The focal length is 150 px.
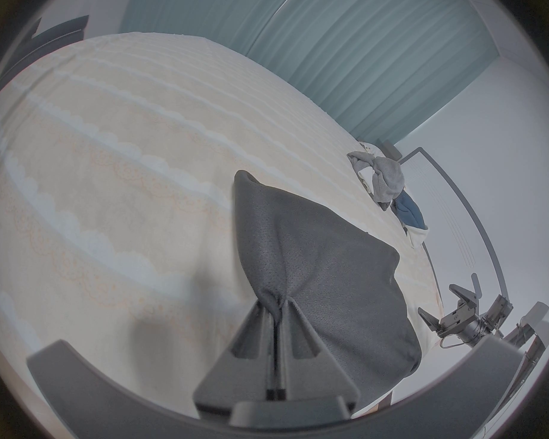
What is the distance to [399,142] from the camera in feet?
4.23

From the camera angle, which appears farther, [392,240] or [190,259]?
[392,240]

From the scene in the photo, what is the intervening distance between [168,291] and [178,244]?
3.1 centimetres

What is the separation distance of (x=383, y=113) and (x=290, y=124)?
1.52 meters

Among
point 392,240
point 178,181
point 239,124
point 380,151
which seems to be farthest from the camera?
point 380,151

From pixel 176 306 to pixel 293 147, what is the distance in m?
0.28

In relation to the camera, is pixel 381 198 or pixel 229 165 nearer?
pixel 229 165

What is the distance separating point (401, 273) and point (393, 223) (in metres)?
0.23

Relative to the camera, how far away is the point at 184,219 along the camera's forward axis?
0.10m

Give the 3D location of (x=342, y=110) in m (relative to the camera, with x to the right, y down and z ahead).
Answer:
(0.630, -1.008, 1.169)

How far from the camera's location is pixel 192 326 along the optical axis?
70 millimetres

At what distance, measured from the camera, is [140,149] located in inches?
3.96

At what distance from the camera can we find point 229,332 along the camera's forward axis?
0.260ft

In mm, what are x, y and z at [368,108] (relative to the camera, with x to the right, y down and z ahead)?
(883, -1044, 1109)

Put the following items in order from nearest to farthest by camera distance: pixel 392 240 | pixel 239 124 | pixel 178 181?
pixel 178 181, pixel 239 124, pixel 392 240

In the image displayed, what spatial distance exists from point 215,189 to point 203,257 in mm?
61

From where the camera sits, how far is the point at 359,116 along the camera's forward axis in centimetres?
119.0

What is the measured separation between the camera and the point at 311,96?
110.4cm

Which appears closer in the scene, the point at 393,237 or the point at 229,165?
the point at 229,165

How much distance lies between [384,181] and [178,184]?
0.51m

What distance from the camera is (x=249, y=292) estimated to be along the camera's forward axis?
103 mm

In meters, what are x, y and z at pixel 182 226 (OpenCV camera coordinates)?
(-0.064, 0.005, 0.098)

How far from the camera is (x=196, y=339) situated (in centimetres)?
6.7
